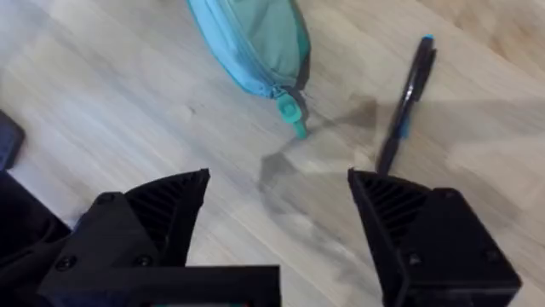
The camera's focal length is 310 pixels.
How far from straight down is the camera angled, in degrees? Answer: About 17 degrees
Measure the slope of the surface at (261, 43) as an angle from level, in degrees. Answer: About 63 degrees
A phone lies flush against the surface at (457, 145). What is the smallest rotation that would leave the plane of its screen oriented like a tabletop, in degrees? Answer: About 0 degrees
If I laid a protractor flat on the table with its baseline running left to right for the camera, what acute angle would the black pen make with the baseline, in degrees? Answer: About 74 degrees
